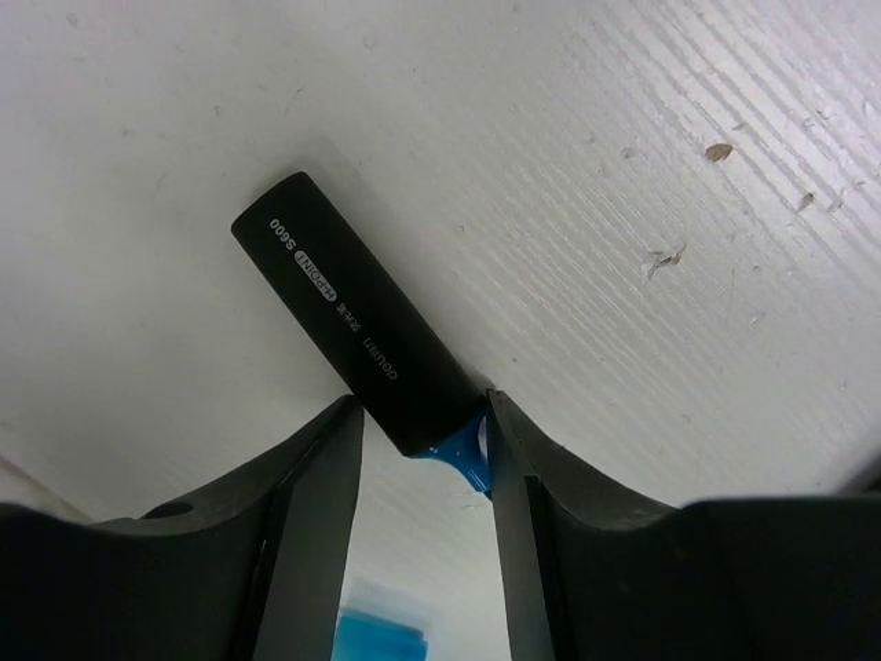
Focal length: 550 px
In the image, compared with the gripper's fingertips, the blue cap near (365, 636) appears lower.
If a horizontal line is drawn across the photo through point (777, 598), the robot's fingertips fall above it.
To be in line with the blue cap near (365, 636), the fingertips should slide 2.1cm to the left.
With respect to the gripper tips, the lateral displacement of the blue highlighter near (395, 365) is 0.7cm to the left.
